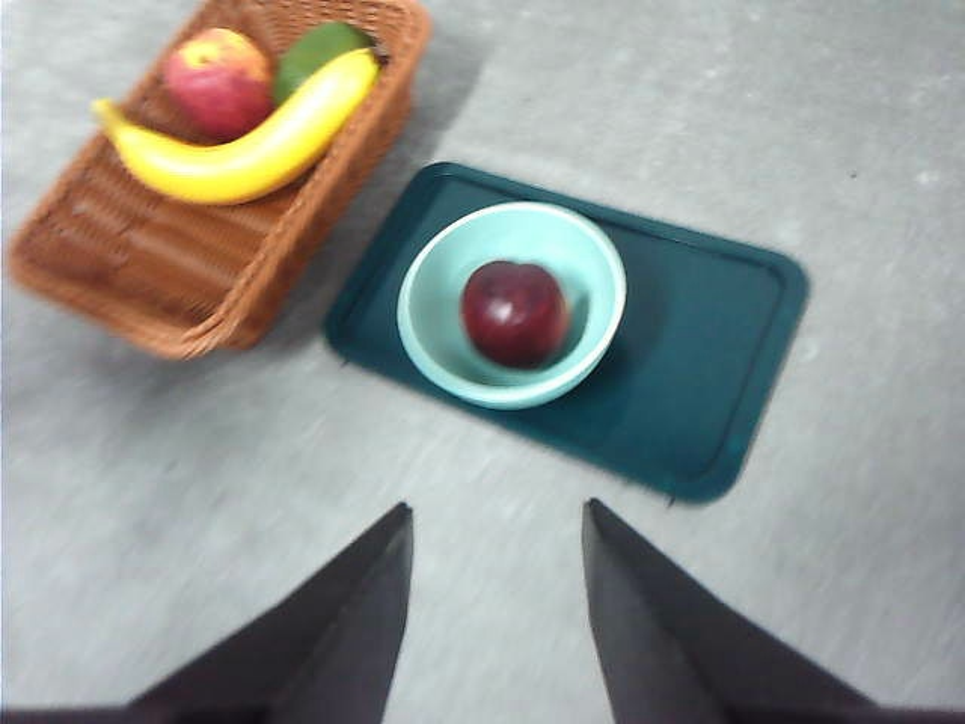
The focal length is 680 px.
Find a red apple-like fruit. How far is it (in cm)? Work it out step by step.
Position in the image: (219, 79)
Edges: (185, 115), (258, 50)
Size in the image = √((258 − 185)² + (115 − 50)²) = 98 px
Actual size ≈ 6.8 cm
Distance = focal length × actual size ÷ size in the image = 680 × 6.8 ÷ 98 = 47.2 cm
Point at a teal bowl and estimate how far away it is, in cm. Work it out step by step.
Position in the image: (430, 340)
Edges: (458, 397), (565, 209)
Size in the image = √((565 − 458)² + (397 − 209)²) = 216 px
Actual size ≈ 12.2 cm
Distance = focal length × actual size ÷ size in the image = 680 × 12.2 ÷ 216 = 38.4 cm
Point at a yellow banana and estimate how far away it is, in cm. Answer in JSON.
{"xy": [243, 151], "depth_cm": 45.2}
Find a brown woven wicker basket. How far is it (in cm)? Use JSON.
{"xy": [143, 264], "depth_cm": 48.7}
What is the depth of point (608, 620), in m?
0.10
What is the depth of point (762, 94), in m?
0.46
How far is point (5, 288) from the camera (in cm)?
51.4
